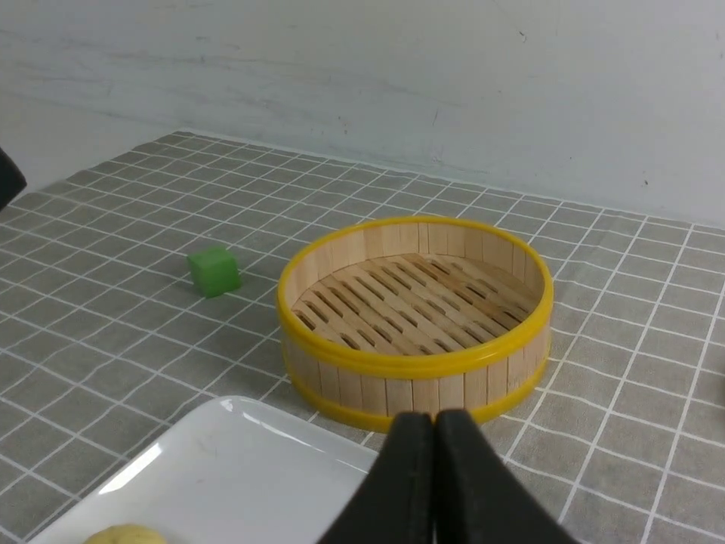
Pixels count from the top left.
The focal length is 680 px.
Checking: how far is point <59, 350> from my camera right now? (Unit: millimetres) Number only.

615

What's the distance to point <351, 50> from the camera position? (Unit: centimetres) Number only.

89

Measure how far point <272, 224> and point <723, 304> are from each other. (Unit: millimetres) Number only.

484

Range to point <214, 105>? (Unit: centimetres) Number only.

108

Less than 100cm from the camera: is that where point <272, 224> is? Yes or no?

Yes

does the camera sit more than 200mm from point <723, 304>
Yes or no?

Yes

